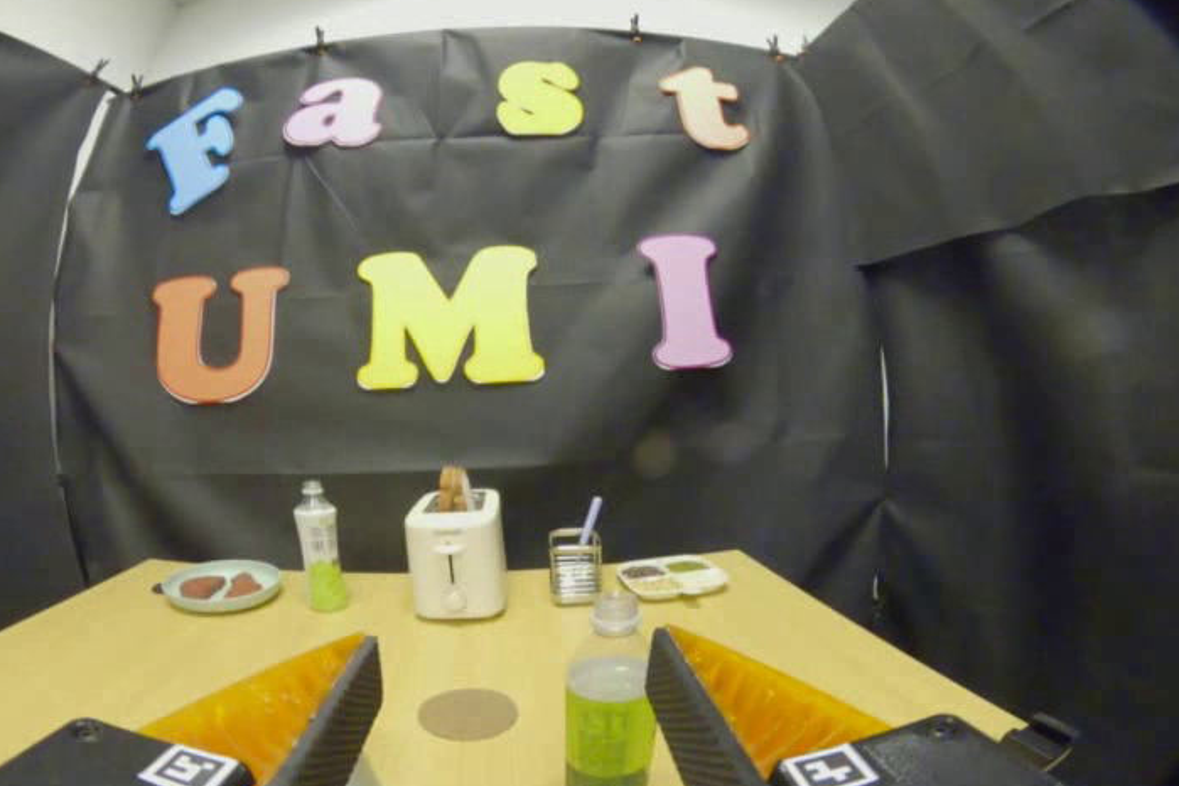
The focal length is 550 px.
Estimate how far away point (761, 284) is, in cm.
101.2
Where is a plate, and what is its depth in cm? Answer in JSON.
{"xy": [221, 584], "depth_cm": 70.5}
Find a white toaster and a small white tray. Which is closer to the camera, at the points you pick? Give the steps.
White toaster: pixel (457, 555), depth ≈ 64.9 cm
Small white tray: pixel (673, 576), depth ≈ 74.3 cm
Comparison: 64.9 < 74.3
Closer to the camera: white toaster
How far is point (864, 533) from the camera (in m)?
0.980
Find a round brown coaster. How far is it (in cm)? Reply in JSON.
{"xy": [469, 716], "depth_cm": 41.6}
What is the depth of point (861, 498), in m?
0.974
